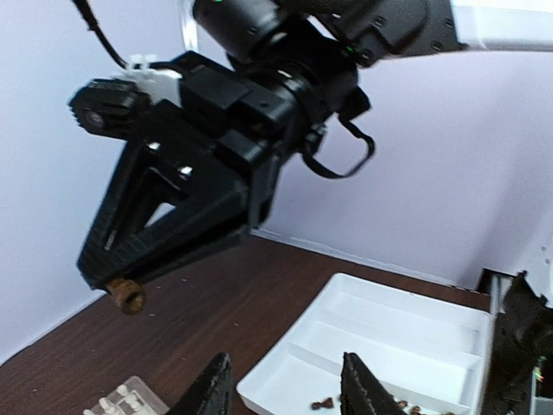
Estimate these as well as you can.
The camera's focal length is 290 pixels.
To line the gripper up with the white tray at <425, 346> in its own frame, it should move 19.6 cm right and 22.5 cm down.
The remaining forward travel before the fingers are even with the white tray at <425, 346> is 18.3 cm.
